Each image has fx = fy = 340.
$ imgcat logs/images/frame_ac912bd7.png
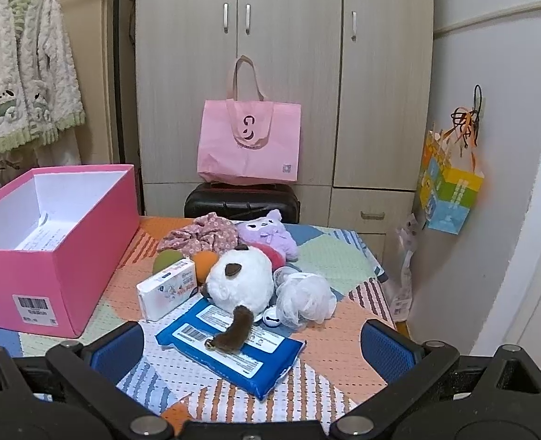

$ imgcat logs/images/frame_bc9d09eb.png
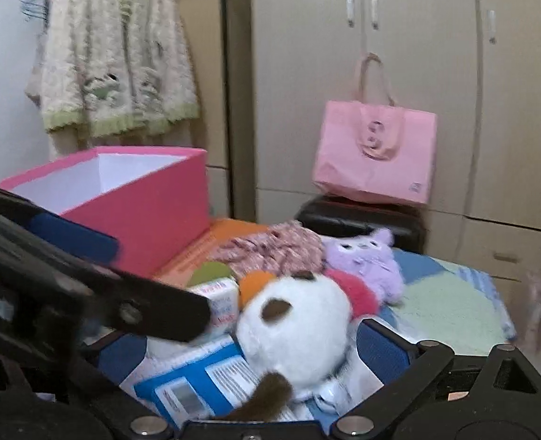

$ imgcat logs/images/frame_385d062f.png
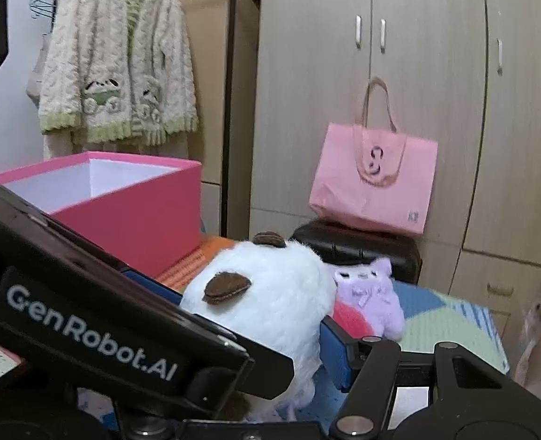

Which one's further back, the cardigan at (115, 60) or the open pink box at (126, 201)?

cardigan

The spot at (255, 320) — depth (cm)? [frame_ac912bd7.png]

36.0

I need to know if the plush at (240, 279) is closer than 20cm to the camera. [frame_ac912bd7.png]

No

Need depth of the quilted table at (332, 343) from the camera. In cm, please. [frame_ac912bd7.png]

35.1

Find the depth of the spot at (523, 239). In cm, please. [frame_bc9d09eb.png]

92.4

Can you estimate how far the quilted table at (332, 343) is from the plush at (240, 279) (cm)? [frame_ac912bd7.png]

11.8

